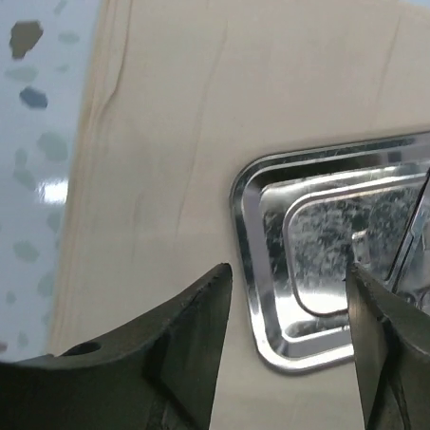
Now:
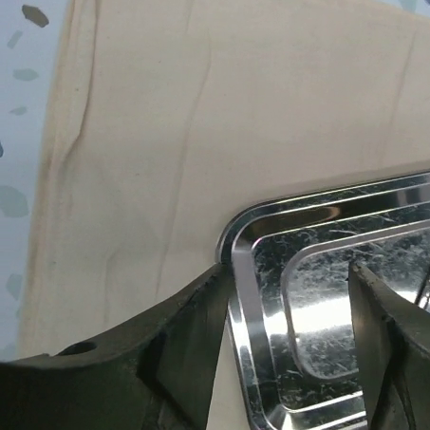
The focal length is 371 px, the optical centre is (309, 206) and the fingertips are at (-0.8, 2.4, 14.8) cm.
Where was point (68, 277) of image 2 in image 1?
[100, 214]
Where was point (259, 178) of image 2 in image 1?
[266, 135]
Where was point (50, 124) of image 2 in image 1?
[90, 82]
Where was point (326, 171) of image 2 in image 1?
[323, 131]
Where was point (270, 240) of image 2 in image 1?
[274, 189]
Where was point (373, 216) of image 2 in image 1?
[363, 172]
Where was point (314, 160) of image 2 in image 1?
[314, 122]
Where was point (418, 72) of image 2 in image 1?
[402, 50]
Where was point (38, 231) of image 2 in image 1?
[76, 172]
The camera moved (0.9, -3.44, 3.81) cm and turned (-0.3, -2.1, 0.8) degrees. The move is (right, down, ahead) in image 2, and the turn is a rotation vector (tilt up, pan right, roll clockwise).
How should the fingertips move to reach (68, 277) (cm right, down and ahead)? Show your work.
Same point in image 1: (100, 214)
Lens distortion: small
Corrected for the turn = (100, 214) rotated by (0.3, 2.1, -0.8) degrees = (118, 215)
Parallax in y = 215 - 277 = -62 px
Pixels from centre = 215 - 206 = 9 px
Depth = (focal length · move down - pixels from centre · move ahead) / parallax = (371 · (-3.44) - 9 · 3.81) / (-62) = (-1276.24 - 34.29) / (-62) = -1310.53 / (-62) = 21.1 cm
Right of the camera ≈ -13.9 cm
Down from the camera ≈ 4.1 cm
From the fingertips = (right, down, depth) - fingertips = (-13.9, 4.1, 21.1) - (-0.8, 2.4, 14.8) = (-13.1, 1.7, 6.3) cm
Would closing now pinch that exact spot? no
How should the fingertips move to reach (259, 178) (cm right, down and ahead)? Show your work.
Same point in image 1: (266, 135)
Lens distortion: small
Corrected for the turn = (266, 135) rotated by (0.3, 2.1, -0.8) degrees = (279, 134)
Parallax in y = 134 - 178 = -44 px
Pixels from centre = 134 - 206 = -72 px
Depth = (focal length · move down - pixels from centre · move ahead) / parallax = (371 · (-3.44) - (-72) · 3.81) / (-44) = (-1276.24 - (-274.32)) / (-44) = -1001.92 / (-44) = 22.8 cm
Right of the camera = (x - centre x) · depth / focal length = (259 - 309) · 22.8 / 371 = -3.1 cm
Down from the camera = (y - centre y) · depth / focal length = (178 - 206) · 22.8 / 371 = -1.7 cm
From the fingertips = (right, down, depth) - fingertips = (-3.1, -1.7, 22.8) - (-0.8, 2.4, 14.8) = (-2.3, -4.1, 8.0) cm
Would closing now pinch that exact spot? no
